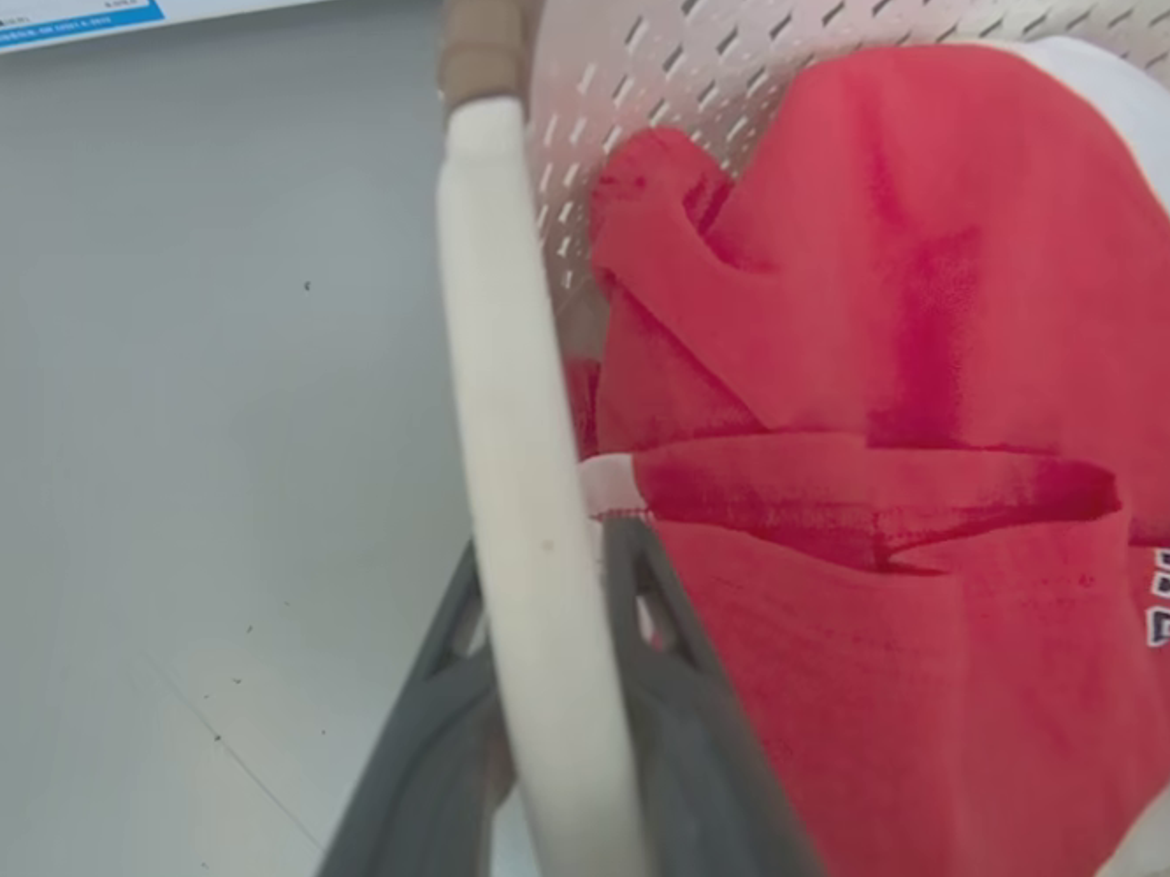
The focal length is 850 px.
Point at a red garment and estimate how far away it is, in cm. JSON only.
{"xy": [921, 297], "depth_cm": 18.8}
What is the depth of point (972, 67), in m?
0.193
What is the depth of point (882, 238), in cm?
18.9
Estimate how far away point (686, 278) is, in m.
0.174
